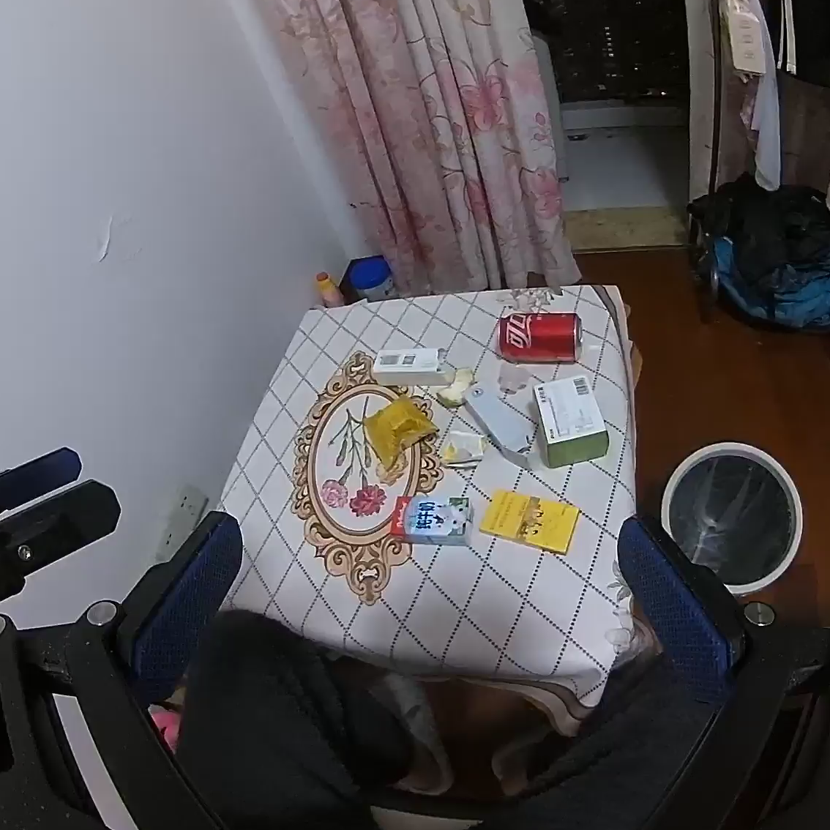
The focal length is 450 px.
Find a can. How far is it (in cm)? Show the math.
Pixel: (528, 337)
Edge pixels: (498, 337), (580, 338)
Apparent size = sqrt((580 - 498)**2 + (338 - 337)**2) = 82 px
Physical size ~ 10.8 cm
Distance from the camera = focal length * physical size / apparent size = 450 * 10.8 / 82 = 59.3 cm
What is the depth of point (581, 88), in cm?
205.5
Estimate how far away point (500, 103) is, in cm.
97.4
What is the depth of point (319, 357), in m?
0.745
